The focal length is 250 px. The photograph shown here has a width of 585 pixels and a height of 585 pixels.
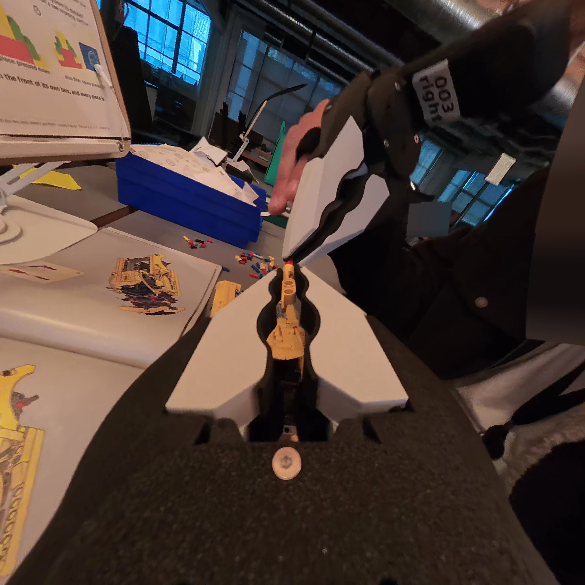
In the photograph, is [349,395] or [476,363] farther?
[476,363]

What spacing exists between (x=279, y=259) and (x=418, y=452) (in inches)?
21.74

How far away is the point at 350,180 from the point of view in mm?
188

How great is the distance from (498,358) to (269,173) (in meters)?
1.36

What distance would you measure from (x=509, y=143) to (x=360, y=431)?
22.584ft

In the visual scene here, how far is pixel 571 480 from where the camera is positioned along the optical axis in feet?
0.84

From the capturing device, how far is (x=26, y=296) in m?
0.21

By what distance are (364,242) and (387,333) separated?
266mm

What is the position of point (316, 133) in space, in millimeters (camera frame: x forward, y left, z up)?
(163, -16, 106)

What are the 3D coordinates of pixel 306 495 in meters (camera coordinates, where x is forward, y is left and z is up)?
(0.045, -0.003, -0.037)

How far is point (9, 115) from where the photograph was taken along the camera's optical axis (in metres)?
0.21

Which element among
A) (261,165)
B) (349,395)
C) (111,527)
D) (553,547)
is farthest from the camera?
(261,165)

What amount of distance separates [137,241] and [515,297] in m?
0.58

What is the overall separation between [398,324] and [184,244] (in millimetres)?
414

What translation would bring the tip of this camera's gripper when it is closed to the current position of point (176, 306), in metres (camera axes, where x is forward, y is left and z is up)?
(0.153, 0.144, -0.032)

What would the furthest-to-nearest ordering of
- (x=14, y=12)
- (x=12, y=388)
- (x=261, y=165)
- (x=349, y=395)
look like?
(x=261, y=165)
(x=14, y=12)
(x=12, y=388)
(x=349, y=395)

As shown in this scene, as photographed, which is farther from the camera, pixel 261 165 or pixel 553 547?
pixel 261 165

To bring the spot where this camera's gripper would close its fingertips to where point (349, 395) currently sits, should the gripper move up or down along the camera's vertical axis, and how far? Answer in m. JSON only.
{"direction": "down", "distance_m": 0.042}

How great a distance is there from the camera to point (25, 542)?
12.9 centimetres

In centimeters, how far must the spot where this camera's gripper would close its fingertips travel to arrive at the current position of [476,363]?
38.9

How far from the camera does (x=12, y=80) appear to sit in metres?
0.21

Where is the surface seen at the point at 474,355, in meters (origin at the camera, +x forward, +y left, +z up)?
(0.384, -0.285, -0.098)

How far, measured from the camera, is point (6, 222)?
310 millimetres

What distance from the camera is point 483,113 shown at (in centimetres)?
15.6

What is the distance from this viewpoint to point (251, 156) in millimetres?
2632

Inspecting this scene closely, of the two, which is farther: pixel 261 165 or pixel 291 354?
pixel 261 165

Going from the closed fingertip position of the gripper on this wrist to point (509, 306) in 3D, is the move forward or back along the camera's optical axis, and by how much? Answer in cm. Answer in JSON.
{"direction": "forward", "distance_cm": 19.3}
